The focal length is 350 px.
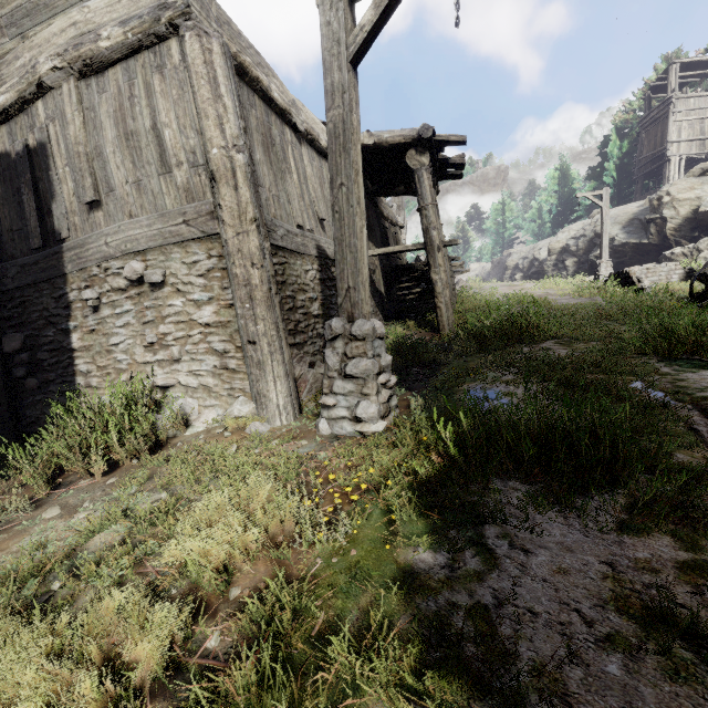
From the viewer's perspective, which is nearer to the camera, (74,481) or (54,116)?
(74,481)

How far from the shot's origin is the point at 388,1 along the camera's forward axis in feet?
11.2

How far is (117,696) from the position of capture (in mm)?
1510

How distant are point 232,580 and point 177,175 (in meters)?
4.59

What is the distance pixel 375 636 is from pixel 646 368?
4948mm

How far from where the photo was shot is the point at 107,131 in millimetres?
4703

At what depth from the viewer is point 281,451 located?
3480mm

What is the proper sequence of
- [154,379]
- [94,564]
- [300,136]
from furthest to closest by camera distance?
1. [300,136]
2. [154,379]
3. [94,564]

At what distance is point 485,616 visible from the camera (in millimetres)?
1619

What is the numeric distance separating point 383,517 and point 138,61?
19.9 ft

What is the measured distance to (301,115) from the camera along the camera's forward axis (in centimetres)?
692

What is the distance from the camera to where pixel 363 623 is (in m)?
1.72

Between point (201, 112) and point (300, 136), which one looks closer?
point (201, 112)

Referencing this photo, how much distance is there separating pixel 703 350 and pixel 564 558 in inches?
186

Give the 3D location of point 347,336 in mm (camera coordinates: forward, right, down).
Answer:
(3861, -66, -187)

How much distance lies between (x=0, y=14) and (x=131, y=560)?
7781 mm

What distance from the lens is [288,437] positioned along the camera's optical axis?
3984 millimetres

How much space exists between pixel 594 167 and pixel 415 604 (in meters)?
46.8

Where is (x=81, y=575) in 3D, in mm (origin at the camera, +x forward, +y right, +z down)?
(2301, -1772, 1442)

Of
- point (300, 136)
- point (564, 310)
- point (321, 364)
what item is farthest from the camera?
point (564, 310)

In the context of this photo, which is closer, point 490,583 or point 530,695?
point 530,695

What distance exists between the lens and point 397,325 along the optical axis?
33.8 ft

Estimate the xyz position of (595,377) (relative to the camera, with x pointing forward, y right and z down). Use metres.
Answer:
(4.52, 3.09, 0.30)
